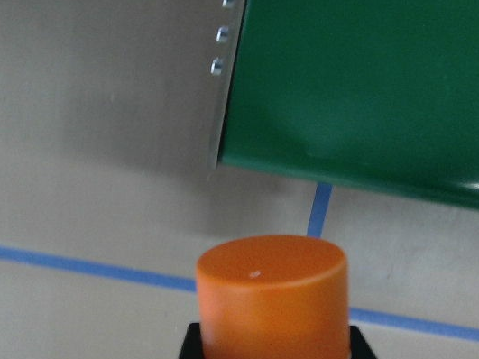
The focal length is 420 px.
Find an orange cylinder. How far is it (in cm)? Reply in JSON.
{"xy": [273, 290], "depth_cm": 11.1}
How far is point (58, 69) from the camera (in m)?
0.256
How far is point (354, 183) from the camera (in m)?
0.203
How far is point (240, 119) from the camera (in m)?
0.191
